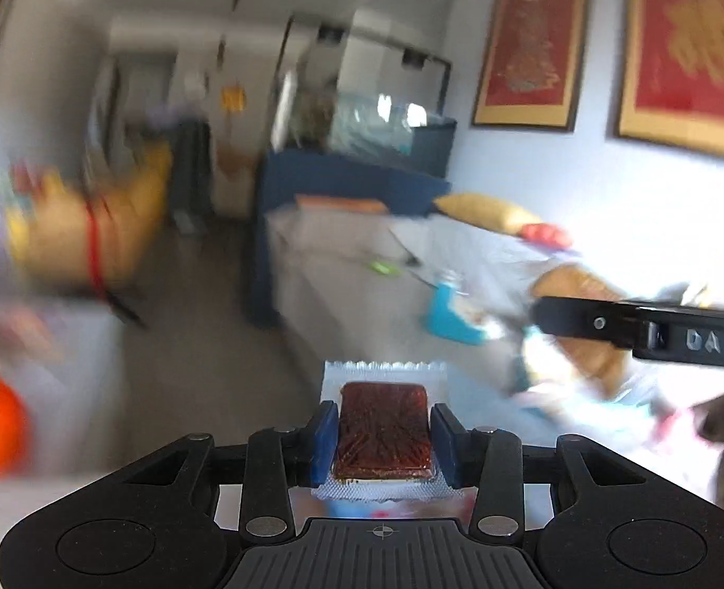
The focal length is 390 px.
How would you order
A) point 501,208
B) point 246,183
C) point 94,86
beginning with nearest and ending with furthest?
point 501,208
point 246,183
point 94,86

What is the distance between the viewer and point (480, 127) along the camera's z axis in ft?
5.99

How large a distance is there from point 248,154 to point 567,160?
218.8 centimetres

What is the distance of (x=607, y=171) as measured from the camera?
1166mm

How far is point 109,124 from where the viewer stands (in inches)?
168.62

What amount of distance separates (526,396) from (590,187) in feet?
3.08

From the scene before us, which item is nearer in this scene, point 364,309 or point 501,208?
point 364,309

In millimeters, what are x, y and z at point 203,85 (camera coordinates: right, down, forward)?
(-2052, -2712, 4272)

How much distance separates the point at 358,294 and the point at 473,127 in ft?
4.01

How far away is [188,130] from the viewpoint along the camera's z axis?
1466 millimetres

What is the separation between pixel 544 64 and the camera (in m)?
1.39

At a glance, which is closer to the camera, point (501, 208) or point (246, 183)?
point (501, 208)

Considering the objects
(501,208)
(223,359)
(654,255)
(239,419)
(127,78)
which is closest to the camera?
(654,255)

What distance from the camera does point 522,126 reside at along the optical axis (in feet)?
5.11

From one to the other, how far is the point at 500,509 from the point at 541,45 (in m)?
1.93

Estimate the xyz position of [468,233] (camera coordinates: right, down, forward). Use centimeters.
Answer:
(43.1, -25.3, 156.0)

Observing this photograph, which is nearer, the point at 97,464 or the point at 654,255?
the point at 97,464

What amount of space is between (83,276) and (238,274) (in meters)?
1.31

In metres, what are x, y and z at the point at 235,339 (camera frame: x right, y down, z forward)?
(-0.593, 0.206, 1.775)

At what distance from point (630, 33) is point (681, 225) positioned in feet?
2.51

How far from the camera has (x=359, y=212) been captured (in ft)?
5.73

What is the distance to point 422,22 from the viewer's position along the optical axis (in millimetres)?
2410

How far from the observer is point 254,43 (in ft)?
13.75
